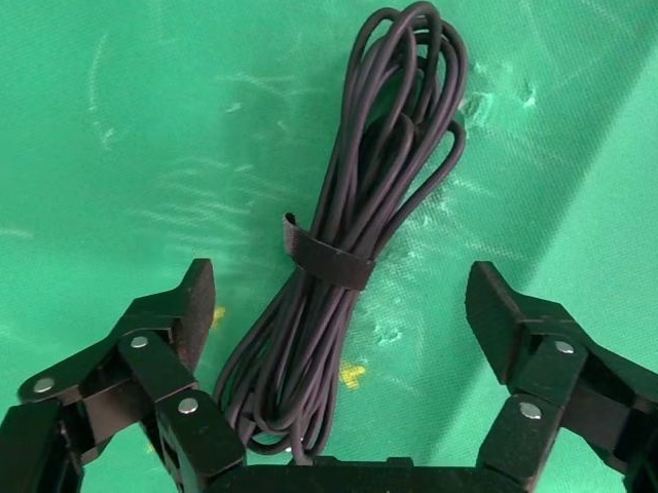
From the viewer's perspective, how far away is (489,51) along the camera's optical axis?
0.544 ft

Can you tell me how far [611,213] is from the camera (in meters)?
0.178

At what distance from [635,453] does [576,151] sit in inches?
4.48

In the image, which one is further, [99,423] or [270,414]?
[270,414]

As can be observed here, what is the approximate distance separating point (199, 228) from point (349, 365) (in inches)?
3.26

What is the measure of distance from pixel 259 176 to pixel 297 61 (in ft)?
0.145

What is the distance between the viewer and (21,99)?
0.162 m

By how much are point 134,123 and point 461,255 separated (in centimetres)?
13.5

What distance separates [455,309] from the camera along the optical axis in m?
0.184

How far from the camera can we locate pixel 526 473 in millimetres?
74

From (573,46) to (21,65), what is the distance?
20.3cm

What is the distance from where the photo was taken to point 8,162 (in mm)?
166

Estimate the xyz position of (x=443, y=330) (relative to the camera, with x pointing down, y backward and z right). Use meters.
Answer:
(0.035, -0.185, 0.047)

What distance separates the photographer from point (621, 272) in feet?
0.600

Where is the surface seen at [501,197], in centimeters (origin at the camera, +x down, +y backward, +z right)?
(-1.9, -17.5, 6.7)

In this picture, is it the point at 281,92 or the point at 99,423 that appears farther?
the point at 281,92

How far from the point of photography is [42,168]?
0.167 metres

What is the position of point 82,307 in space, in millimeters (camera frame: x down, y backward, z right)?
(25, -177, -100)

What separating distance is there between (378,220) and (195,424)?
9.3cm

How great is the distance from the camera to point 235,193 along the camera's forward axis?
0.172 m
